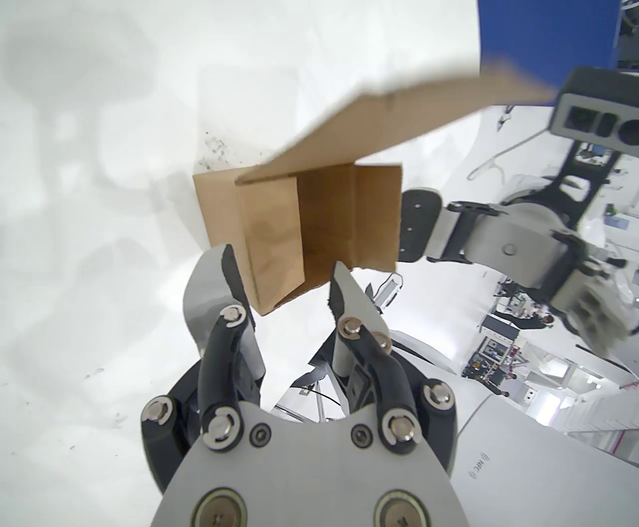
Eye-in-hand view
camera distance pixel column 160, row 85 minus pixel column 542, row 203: -0.06 meters
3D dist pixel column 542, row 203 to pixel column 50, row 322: 0.38 meters
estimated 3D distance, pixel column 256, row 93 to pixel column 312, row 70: 0.06 meters
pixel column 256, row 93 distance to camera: 0.17 meters
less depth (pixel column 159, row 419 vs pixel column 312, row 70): pixel column 159, row 419
